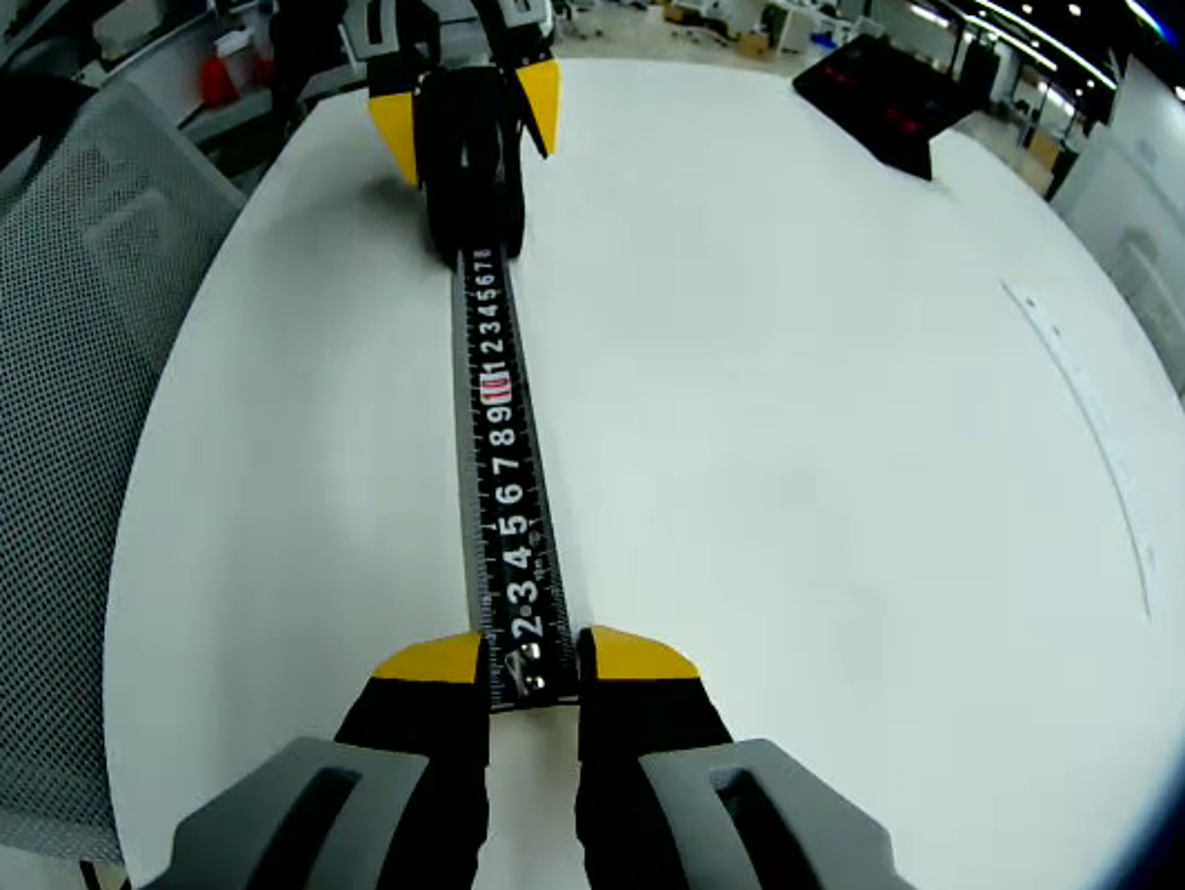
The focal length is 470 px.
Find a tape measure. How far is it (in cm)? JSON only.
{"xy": [514, 572], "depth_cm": 12.5}
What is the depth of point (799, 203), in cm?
25.1
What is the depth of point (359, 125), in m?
0.353
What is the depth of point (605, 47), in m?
2.610
